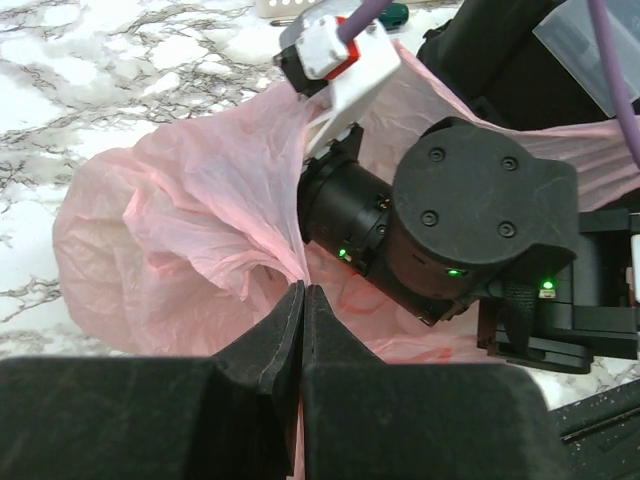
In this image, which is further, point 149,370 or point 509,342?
point 509,342

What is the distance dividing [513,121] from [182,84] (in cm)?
32.3

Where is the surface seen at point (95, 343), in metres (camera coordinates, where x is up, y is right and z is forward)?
(-0.083, -0.192, 0.328)

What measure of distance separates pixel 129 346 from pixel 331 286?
167mm

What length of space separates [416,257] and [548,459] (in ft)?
0.422

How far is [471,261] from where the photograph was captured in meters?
0.138

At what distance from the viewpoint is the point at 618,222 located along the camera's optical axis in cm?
18.6

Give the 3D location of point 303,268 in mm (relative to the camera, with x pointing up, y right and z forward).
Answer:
(-11, -9, 176)

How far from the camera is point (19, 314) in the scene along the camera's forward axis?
32.6 cm

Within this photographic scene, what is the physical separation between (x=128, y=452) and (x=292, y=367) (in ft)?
0.158

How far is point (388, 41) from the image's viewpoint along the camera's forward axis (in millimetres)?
188

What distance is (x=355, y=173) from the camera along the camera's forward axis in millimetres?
233

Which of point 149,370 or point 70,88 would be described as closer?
point 149,370

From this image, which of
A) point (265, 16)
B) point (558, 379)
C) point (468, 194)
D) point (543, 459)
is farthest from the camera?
point (265, 16)

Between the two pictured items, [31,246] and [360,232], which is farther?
[31,246]

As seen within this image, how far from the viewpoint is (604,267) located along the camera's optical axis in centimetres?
18.7

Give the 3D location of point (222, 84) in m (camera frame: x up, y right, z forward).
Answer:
(0.171, -0.107, 0.416)

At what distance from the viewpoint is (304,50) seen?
0.160 metres

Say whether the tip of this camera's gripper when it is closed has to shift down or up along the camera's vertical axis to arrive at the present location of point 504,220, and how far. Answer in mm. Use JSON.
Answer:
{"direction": "up", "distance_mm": 27}

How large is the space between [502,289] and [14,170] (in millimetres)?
419

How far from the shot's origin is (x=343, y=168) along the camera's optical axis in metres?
0.233

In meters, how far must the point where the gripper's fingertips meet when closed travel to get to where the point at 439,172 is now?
0.068

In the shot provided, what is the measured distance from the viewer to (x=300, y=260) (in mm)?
178

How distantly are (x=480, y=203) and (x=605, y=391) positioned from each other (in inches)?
14.24

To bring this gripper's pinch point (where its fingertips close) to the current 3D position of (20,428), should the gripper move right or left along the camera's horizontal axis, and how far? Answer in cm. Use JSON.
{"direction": "left", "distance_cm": 1.7}

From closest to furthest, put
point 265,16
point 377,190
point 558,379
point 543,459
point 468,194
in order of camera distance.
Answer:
point 543,459 → point 468,194 → point 377,190 → point 558,379 → point 265,16

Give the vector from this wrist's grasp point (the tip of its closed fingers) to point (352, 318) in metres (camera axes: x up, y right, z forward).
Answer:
(-0.043, 0.031, 0.181)
